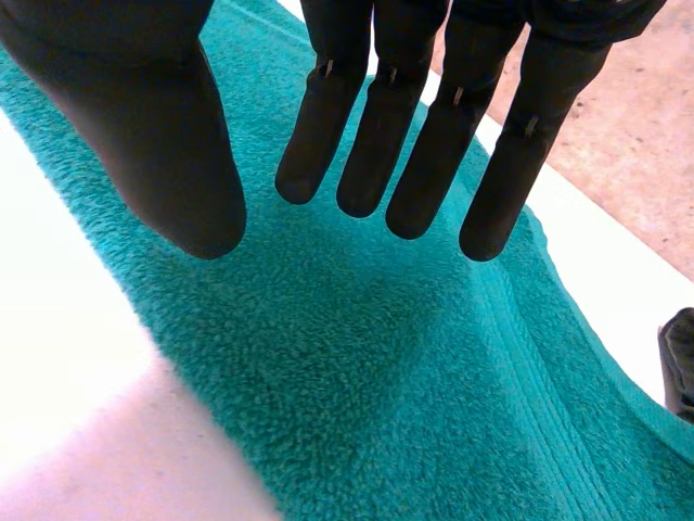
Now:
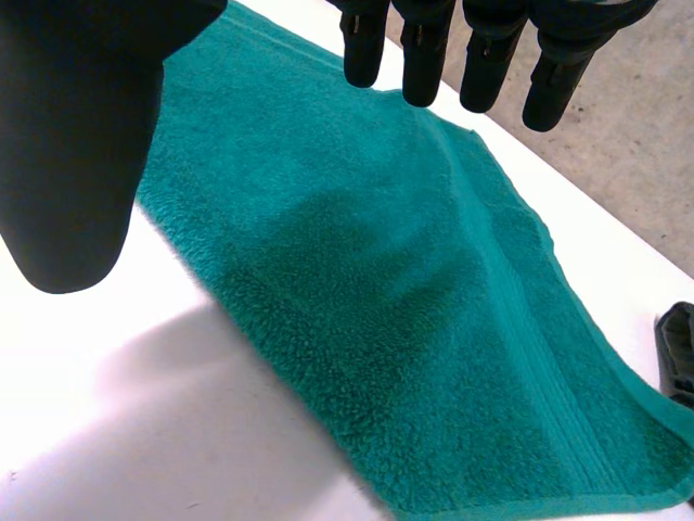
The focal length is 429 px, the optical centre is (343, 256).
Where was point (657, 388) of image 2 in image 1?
[663, 404]
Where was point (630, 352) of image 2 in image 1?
[629, 362]
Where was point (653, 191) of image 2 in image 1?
[655, 192]
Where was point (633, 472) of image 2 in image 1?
[637, 506]
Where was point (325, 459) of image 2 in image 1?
[240, 491]
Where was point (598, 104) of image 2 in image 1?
[597, 99]
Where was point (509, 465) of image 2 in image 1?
[484, 497]
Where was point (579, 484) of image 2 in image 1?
out of view
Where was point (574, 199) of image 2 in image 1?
[571, 197]
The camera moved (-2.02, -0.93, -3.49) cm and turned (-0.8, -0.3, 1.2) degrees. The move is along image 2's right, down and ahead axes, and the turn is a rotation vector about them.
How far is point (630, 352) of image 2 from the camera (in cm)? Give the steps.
Match in image 1: (629, 362)
Lens distortion: small
Corrected for the turn = (629, 362) rotated by (0.8, 0.3, -1.2) degrees = (633, 350)
Parallax in x = 633 - 630 = 3 px, too small to triangulate
Depth by eye: about 31.4 cm
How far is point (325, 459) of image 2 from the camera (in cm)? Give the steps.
Match in image 1: (240, 491)
Lens distortion: small
Corrected for the turn = (240, 491) rotated by (0.8, 0.3, -1.2) degrees = (248, 485)
Parallax in x = 248 - 325 = -77 px
Pixels from centre = 248 - 343 = -95 px
Depth = (focal length * move right - pixels from centre * move ahead) / parallax = (429 * (-2.02) - (-95) * (-3.49)) / (-77) = (-866.58 - 331.55) / (-77) = -1198.13 / (-77) = 15.6 cm
